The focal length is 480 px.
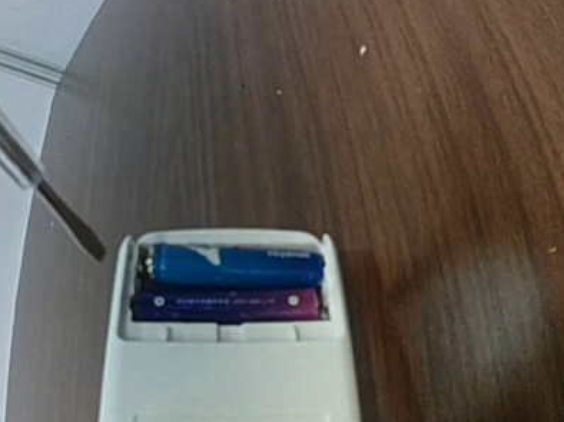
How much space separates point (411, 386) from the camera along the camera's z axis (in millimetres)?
104

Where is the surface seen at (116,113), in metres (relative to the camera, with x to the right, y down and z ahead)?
(-0.128, -0.076, 0.355)

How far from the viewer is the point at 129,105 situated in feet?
1.083

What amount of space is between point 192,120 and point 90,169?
180mm

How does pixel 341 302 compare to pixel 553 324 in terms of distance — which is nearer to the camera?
pixel 553 324

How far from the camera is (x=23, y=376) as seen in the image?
41.1 cm

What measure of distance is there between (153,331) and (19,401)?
0.428 meters

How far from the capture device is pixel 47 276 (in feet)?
1.335

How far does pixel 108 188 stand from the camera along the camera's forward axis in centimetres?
32.1

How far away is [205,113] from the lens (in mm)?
226

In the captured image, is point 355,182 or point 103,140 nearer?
point 355,182

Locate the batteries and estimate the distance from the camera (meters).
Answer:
[229,285], 0.111 meters

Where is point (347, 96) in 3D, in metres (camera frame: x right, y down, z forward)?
(0.021, -0.036, 0.149)

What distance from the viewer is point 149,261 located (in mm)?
111

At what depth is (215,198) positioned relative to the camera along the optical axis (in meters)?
0.197

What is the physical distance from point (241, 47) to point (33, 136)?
583mm

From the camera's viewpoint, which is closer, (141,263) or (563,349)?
(563,349)

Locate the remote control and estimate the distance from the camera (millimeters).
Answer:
[229,421], 86 millimeters

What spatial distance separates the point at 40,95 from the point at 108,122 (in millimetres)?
446
